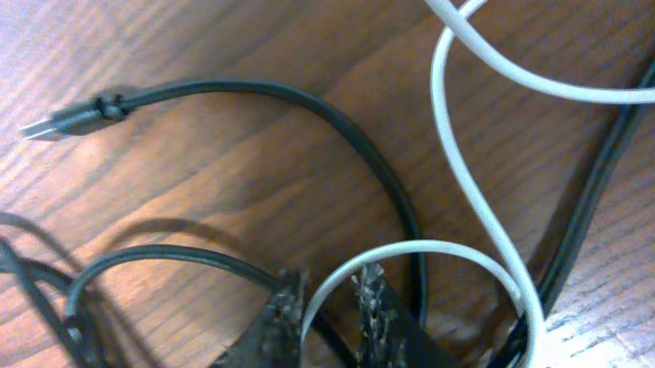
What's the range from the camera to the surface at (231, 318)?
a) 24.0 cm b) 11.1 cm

b

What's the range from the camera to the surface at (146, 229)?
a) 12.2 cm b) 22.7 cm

a

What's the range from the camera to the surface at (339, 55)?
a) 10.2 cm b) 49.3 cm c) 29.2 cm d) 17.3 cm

a

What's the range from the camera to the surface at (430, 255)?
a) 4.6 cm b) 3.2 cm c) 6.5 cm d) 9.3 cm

d

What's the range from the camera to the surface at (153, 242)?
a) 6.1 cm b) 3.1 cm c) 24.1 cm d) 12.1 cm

d

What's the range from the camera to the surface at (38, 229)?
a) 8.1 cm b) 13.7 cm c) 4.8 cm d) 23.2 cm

b

